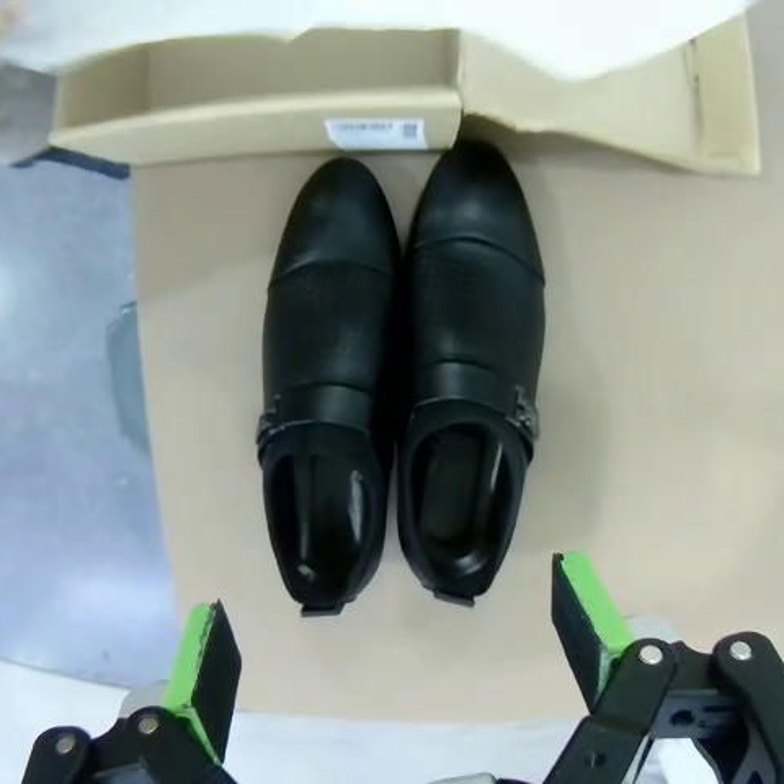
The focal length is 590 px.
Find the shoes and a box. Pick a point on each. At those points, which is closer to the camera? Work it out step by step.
Shoes: at (466, 319), depth ≈ 32.1 cm
Box: at (257, 102), depth ≈ 24.2 cm
Depths: 24.2 < 32.1
Closer: box
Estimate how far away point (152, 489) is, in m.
1.422
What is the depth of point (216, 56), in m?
0.344
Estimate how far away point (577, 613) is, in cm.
10.8
